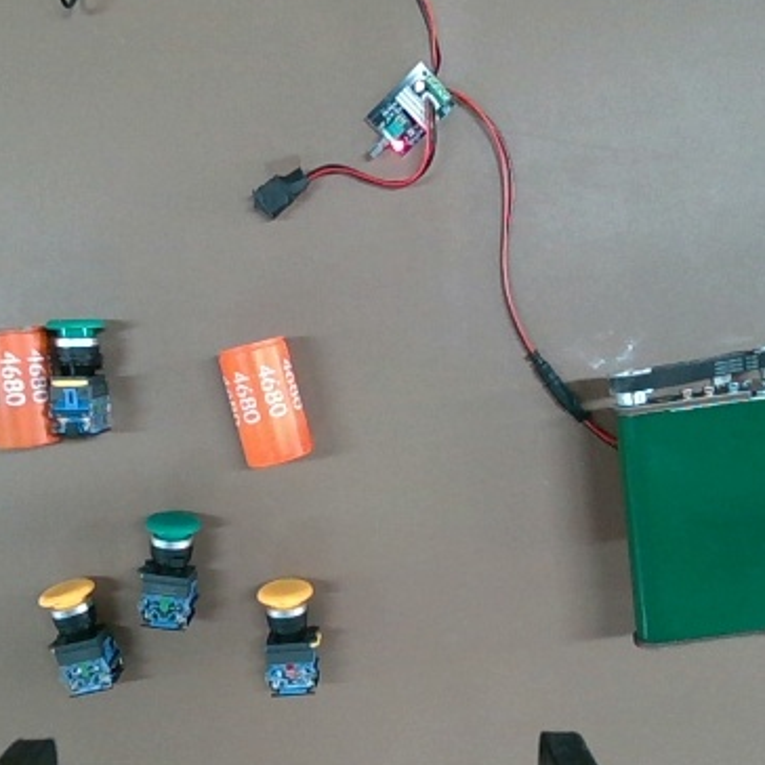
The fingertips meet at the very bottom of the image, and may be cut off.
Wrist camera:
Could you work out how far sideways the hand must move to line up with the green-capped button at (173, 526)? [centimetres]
That's 11.6 cm to the left.
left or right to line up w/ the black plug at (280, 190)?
Left, no doubt.
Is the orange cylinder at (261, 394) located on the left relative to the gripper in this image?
yes
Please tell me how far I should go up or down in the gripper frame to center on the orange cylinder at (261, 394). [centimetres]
The gripper should go 6.4 cm up.
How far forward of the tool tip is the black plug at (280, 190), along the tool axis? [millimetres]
393 mm more.
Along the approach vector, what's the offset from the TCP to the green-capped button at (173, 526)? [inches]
Roughly 15.6 in ahead of the tips.
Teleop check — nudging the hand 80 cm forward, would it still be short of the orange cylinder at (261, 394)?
no
